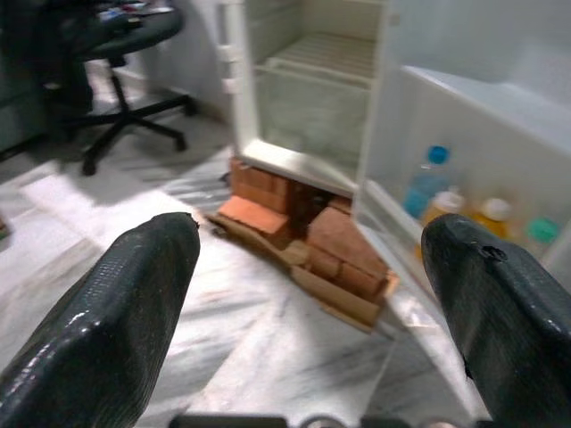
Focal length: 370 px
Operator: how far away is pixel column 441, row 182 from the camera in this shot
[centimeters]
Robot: 57.7cm
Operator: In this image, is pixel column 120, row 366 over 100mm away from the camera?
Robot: No
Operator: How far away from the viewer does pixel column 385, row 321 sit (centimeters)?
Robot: 94.7cm
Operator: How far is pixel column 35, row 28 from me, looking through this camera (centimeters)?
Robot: 102.3cm
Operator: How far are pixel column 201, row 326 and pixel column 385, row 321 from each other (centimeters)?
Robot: 48.1cm
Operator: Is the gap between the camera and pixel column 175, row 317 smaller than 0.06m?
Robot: No
